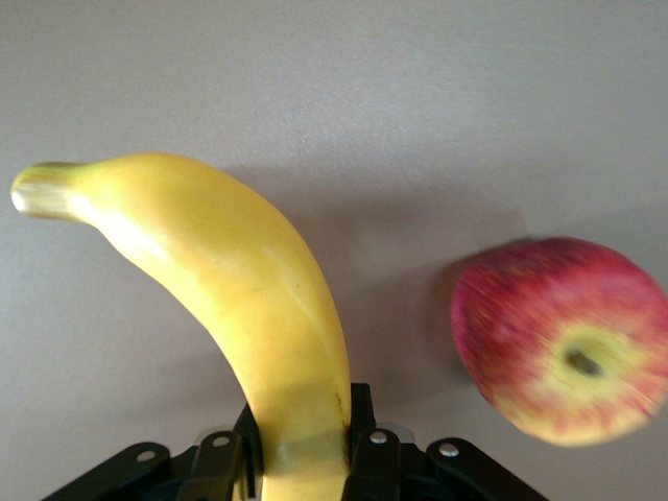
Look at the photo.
Checking: how far is the banana at [241, 303] from my camera right now? Report lengths in cm. Answer: ~10.7 centimetres
Please tell me the depth of the spot at pixel [570, 229] as seen from the camera. Report lengths in cm. Answer: ~17.7 centimetres
How much distance separates the camera from the spot at pixel [509, 51]? Report lengths in cm. Answer: ~16.3 centimetres
What is the distance between the camera and the spot at pixel [106, 125]? Report lengths in cm. Answer: ~17.4 centimetres
Estimate the distance between the camera and the spot at pixel [154, 352]. Report lengths in cm. Answer: ~19.6 centimetres
Is the spot at pixel [18, 286] out past 8 centimetres from the camera? Answer: yes
Find the distance between the spot at pixel [400, 296] and the camera. Report lengths in cm. Answer: ~18.6 centimetres
How far into the scene is the spot at pixel [482, 446], counting from the camera? Report lengths in cm. Answer: ~20.1 centimetres
